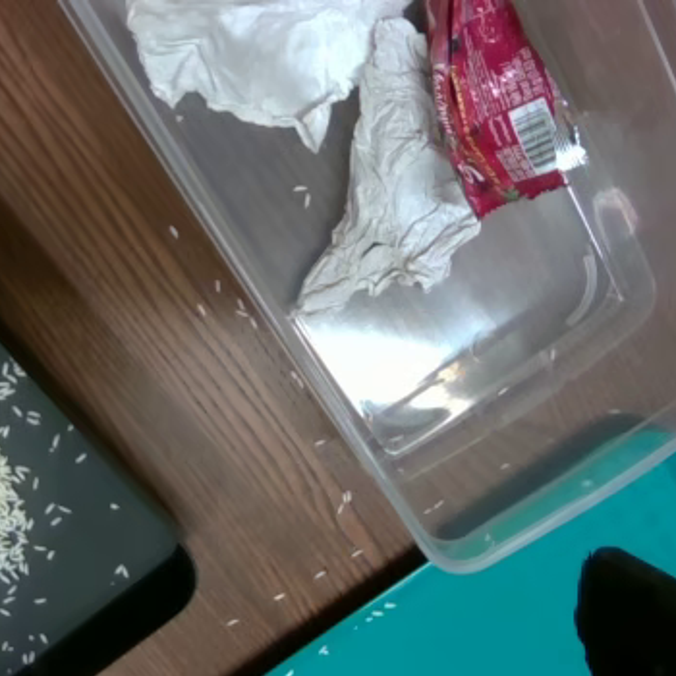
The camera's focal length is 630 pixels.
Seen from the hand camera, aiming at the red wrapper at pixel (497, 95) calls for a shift up.
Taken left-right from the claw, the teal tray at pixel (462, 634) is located 10.9 centimetres right.
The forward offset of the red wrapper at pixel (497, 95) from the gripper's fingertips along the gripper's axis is 23.1 centimetres.
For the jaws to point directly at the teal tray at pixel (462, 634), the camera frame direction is down.
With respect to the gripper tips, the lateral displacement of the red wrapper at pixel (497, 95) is 9.6 centimetres right.
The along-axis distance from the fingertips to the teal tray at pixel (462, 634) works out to 19.2 centimetres.
